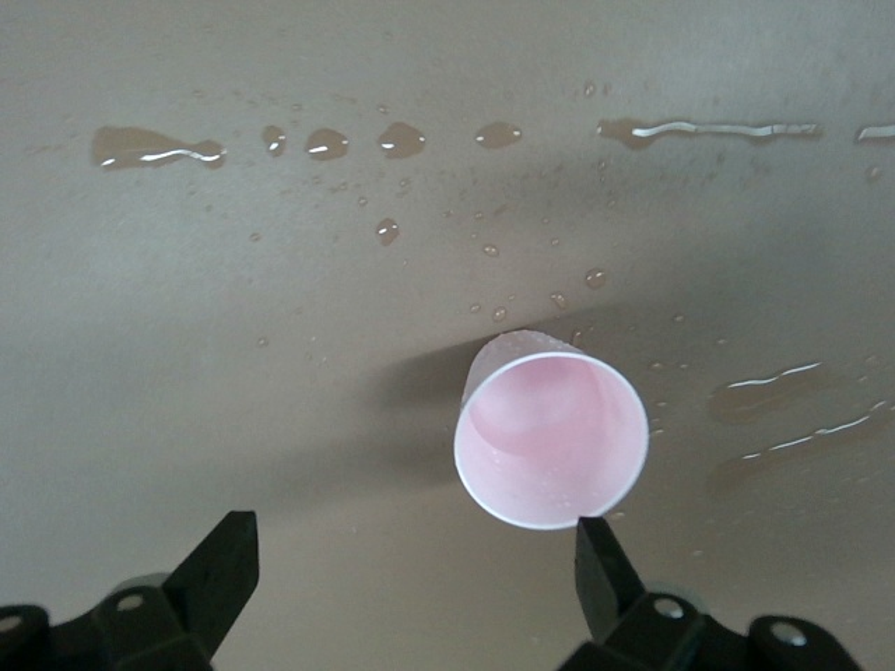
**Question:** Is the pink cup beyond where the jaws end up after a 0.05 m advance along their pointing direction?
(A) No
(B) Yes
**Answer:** (B) Yes

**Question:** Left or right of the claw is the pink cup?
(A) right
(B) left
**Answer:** (A) right

